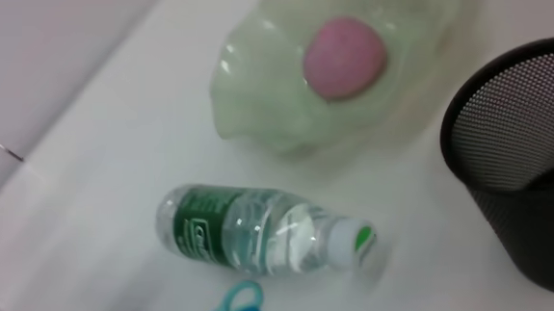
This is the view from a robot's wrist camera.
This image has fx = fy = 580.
Prompt: what is distance of the pen holder to the camera
[1] 21.8 inches [2] 6.7 inches [3] 12.1 inches
Response: [3] 12.1 inches

Prompt: What would you say the width of the bottle is?
[1] 10.6 inches [2] 4.9 inches [3] 2.3 inches
Response: [3] 2.3 inches

Prompt: how far is the bottle seen at x=269, y=240 from the pen holder seen at x=529, y=148 in real life
[1] 6.3 inches [2] 18.3 inches [3] 3.7 inches [4] 10.7 inches
Response: [1] 6.3 inches

